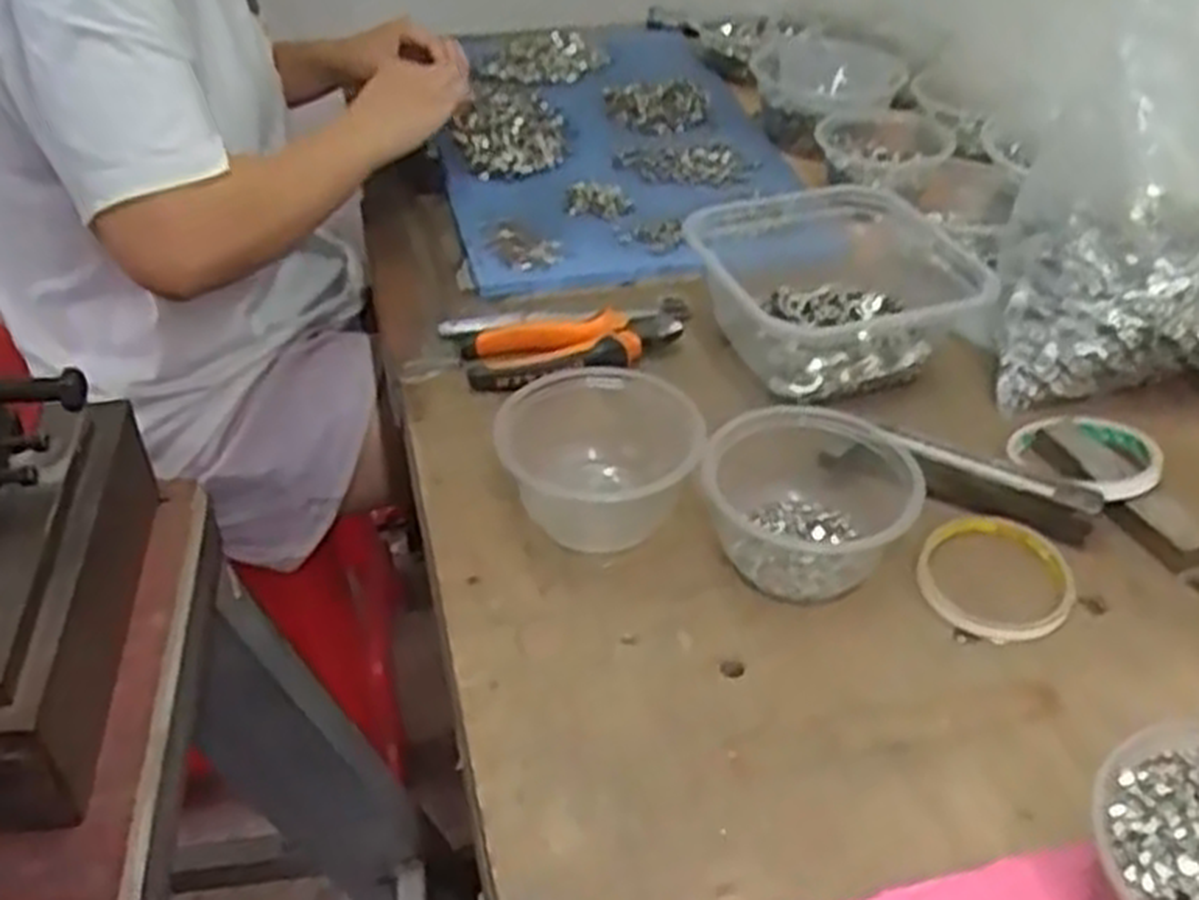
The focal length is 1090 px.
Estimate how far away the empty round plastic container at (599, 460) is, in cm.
62.4
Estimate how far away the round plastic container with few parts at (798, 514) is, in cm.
61.2
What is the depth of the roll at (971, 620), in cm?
60.5
